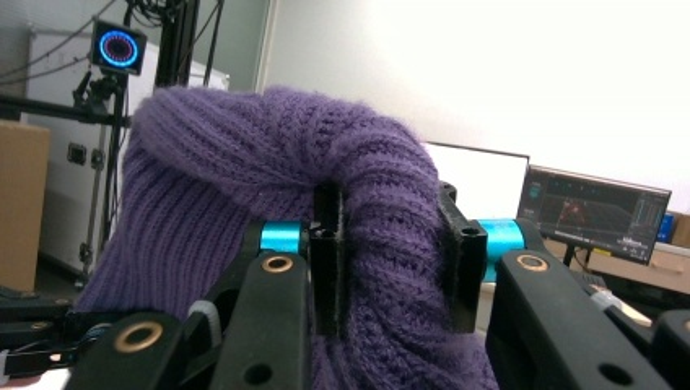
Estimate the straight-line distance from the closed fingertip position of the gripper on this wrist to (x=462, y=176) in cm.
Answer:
165.5

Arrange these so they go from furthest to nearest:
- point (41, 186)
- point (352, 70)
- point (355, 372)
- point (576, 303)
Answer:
1. point (352, 70)
2. point (41, 186)
3. point (355, 372)
4. point (576, 303)

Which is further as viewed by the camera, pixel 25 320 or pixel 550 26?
pixel 550 26

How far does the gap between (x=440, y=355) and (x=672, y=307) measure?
280.3 centimetres

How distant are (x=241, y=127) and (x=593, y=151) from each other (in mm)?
3184

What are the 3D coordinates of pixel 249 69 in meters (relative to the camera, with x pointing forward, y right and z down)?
(3.610, -0.977, -1.283)

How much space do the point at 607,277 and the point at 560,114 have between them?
4.127 ft

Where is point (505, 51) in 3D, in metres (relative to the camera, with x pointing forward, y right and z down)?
(2.840, 1.292, -1.158)

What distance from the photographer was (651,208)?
1485 mm

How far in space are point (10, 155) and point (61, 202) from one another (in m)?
0.58

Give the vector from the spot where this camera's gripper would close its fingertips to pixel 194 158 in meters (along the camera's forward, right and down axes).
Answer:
(0.018, -0.064, -0.020)

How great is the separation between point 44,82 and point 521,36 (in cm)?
325.2

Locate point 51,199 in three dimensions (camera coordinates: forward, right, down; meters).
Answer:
(1.975, -1.657, 0.028)

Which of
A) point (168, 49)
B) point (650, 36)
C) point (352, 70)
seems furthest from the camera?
point (352, 70)

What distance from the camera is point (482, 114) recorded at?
294.0 cm

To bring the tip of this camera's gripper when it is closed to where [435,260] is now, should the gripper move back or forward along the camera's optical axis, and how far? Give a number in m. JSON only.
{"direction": "back", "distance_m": 0.029}

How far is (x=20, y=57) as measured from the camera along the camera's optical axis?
2.00 meters

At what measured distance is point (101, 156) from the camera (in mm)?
1829

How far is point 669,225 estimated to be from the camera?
2048 mm

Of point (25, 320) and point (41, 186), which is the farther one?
point (41, 186)

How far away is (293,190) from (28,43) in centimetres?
276.3

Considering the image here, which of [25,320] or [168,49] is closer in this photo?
[25,320]

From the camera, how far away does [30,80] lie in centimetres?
200.5

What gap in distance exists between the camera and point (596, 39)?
2.60m

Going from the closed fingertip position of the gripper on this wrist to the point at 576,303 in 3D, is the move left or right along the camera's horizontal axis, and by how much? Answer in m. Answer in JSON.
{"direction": "right", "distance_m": 0.031}

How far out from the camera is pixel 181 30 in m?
1.20

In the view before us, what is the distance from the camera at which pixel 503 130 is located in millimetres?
2882
